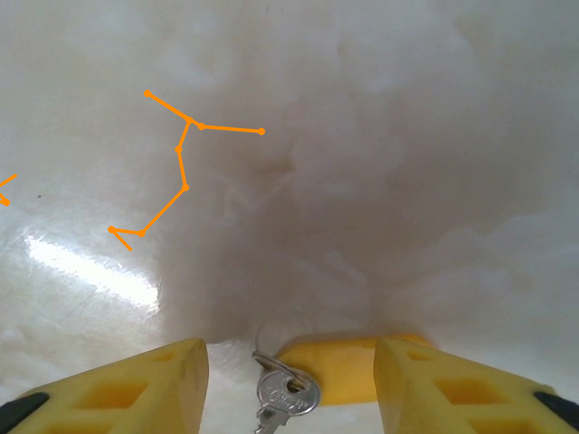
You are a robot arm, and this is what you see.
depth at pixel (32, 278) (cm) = 9.4
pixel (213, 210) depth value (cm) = 8.9
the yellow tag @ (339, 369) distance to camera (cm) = 10.0
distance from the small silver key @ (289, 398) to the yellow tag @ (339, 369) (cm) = 1.9
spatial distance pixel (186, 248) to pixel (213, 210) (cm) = 1.3
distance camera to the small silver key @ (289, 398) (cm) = 10.5
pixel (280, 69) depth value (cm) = 8.0
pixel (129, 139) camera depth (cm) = 8.4
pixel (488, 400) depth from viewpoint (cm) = 6.7
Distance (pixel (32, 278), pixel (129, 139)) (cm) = 4.8
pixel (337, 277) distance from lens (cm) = 9.5
